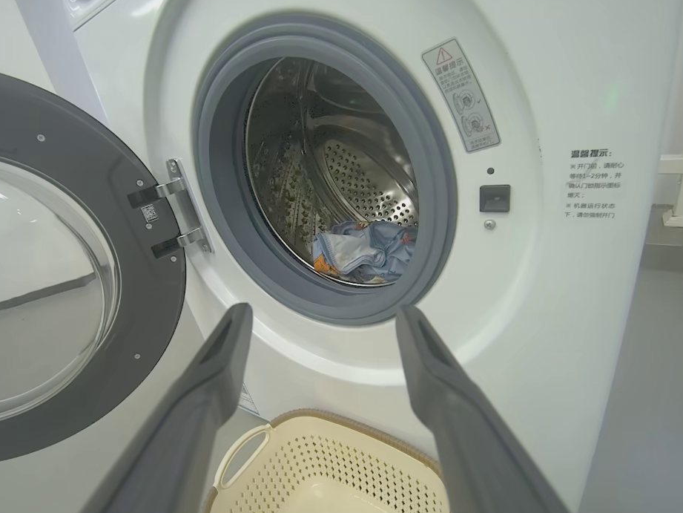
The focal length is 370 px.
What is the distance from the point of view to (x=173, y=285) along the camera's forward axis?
0.491 m

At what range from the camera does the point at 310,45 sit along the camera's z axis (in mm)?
300

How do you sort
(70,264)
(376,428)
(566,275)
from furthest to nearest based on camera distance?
1. (376,428)
2. (70,264)
3. (566,275)

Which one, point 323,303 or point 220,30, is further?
point 323,303

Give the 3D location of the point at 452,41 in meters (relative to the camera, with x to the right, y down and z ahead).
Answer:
(0.077, -0.150, 0.255)

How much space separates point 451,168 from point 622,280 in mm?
143

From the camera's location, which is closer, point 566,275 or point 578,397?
point 566,275

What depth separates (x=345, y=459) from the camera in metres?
0.530

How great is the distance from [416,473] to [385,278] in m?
0.248

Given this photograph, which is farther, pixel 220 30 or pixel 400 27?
pixel 220 30

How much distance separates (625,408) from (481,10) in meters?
0.671

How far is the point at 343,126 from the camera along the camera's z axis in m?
0.658

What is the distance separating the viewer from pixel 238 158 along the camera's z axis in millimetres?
481

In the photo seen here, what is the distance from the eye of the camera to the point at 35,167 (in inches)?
13.90

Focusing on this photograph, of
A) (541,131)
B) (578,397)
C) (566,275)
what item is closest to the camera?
(541,131)

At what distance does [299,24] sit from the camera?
0.976ft

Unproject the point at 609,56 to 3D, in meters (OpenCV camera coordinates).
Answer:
(0.151, -0.113, 0.209)

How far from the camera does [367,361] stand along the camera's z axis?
462 mm

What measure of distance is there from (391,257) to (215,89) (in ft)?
0.998

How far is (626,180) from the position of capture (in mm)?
233

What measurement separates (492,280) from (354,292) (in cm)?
20.2

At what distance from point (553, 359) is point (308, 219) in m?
0.471

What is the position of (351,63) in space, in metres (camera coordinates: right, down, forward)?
(0.008, -0.156, 0.292)
